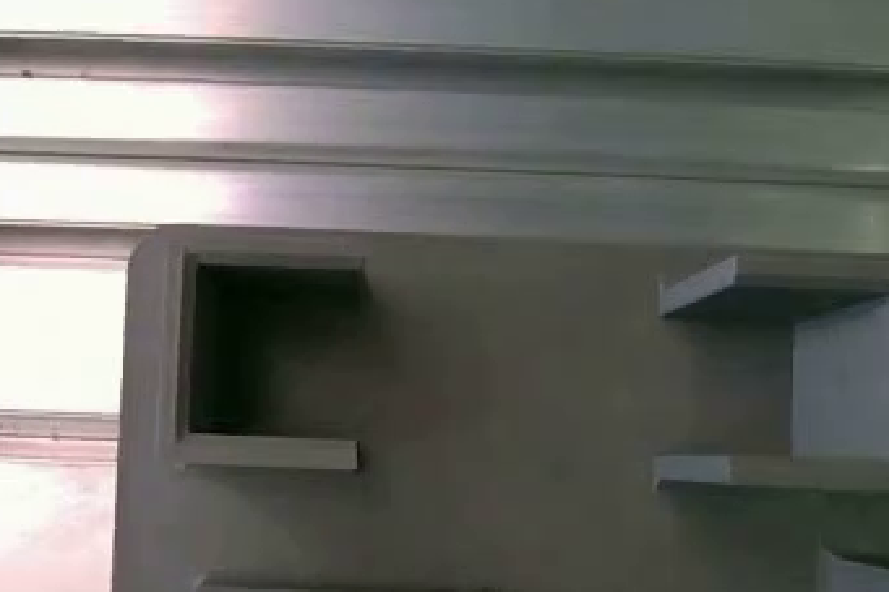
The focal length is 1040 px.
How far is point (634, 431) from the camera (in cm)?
20.8
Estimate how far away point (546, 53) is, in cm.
21.7
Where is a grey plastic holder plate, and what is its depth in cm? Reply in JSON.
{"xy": [507, 384], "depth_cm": 20.8}
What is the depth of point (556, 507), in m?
0.207
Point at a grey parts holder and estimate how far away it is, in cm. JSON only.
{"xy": [856, 314], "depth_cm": 18.4}
